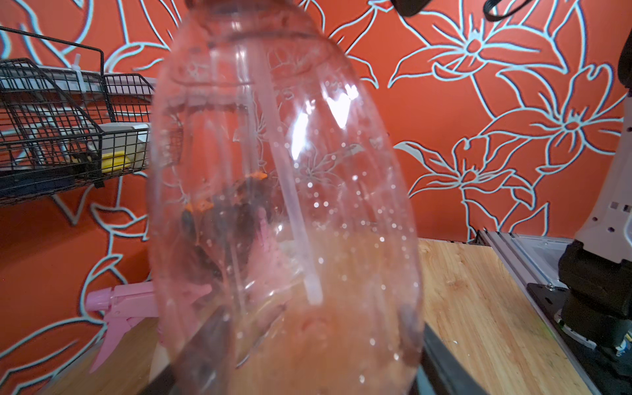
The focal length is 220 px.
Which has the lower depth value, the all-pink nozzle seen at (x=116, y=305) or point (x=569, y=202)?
all-pink nozzle seen at (x=116, y=305)

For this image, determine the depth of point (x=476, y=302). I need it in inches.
16.3

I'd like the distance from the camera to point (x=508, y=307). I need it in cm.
40.1

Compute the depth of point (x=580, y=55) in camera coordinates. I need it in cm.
47.3

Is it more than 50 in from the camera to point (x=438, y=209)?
No.

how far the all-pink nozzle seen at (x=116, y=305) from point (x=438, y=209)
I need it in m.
0.718

